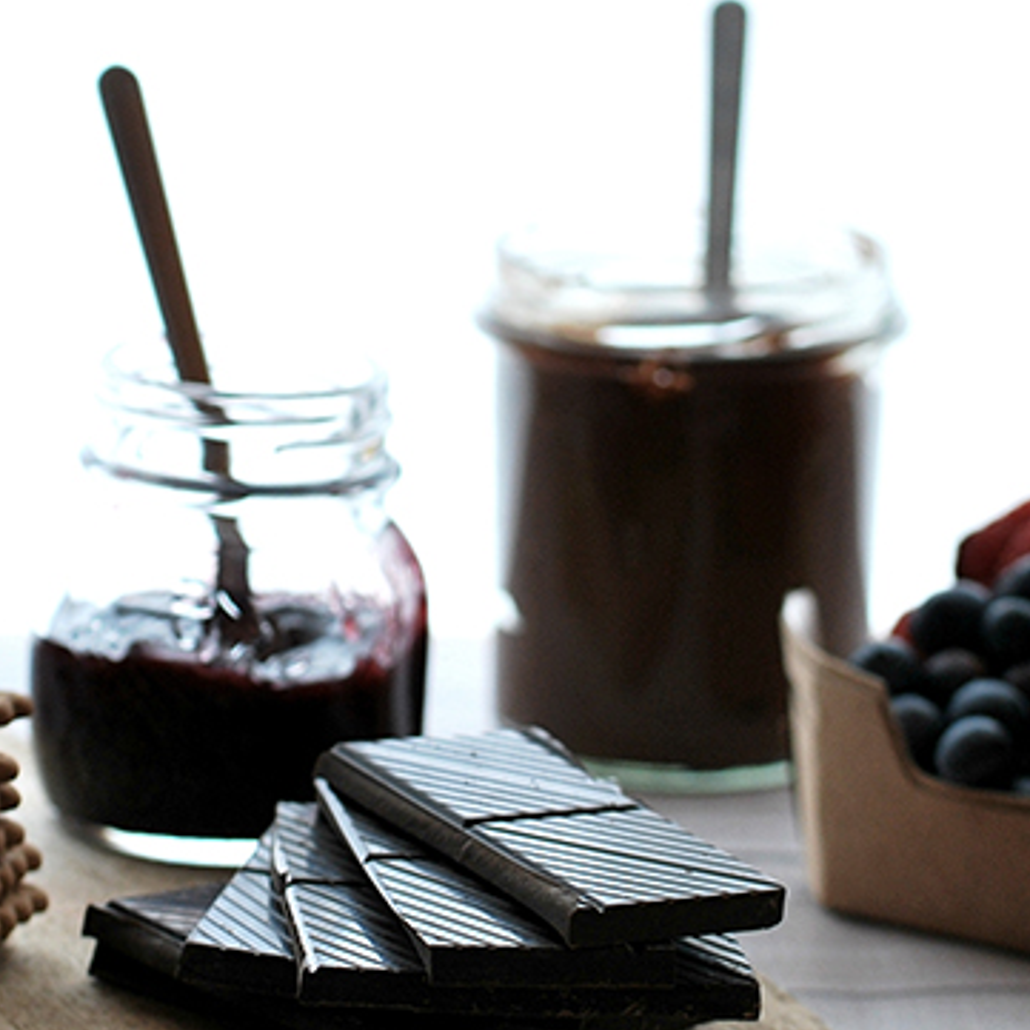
The distance between the lens and the glass jar seen at column 677, row 492 is 26.7 in.
The distance between the lens and pixel column 920, row 794 is 24.0 in.
The distance between the lens and pixel column 917, row 962 is 24.0 in.
The distance between the lens and pixel column 109, row 1017 is 21.4 in.
